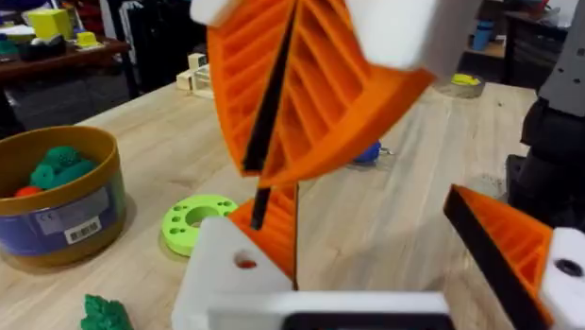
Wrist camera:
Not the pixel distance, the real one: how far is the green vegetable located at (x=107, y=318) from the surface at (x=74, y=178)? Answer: 15.7 cm
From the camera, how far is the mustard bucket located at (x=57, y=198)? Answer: 30.0 cm
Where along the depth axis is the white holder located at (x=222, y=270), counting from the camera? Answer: 10.2 cm
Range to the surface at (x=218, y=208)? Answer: 40.1 cm
